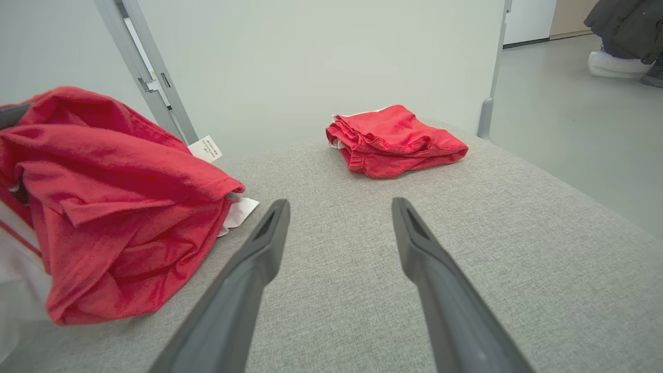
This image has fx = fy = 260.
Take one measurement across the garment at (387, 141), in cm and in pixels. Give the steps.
Real size ≈ 15.5 cm
Endpoints: (339, 150), (448, 132)
Size in the image = √((448 - 339)² + (150 - 132)²) = 110 px
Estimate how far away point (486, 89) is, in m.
0.865
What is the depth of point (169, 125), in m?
0.678
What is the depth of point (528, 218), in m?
0.244
